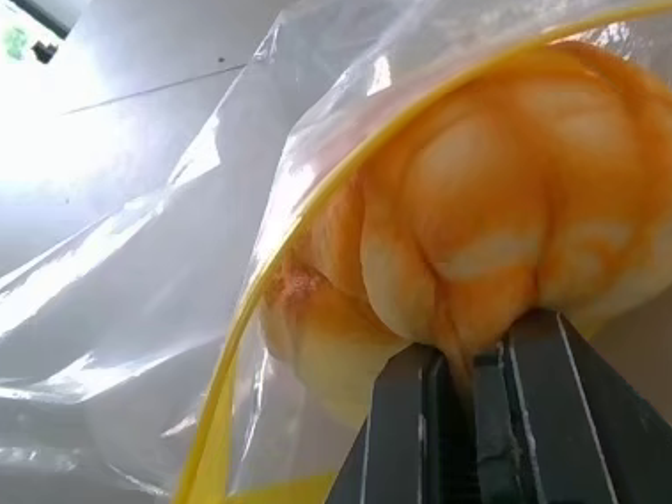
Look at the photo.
Operator: Tell me which of point (495,385) and point (281,329) is more distant from the lens.
A: point (281,329)
B: point (495,385)
Robot: A: point (281,329)
Operator: Please report the distance between the lens and point (584,307).
A: 2.1 cm
B: 9.1 cm
C: 4.4 cm
Robot: B: 9.1 cm
Operator: Estimate how far from the lens point (410,222) is.
A: 5.8 cm
B: 8.6 cm
Robot: B: 8.6 cm
Operator: What's the camera's distance to point (378,490)?
A: 12.4 cm
B: 23.9 cm
C: 6.4 cm
Robot: C: 6.4 cm
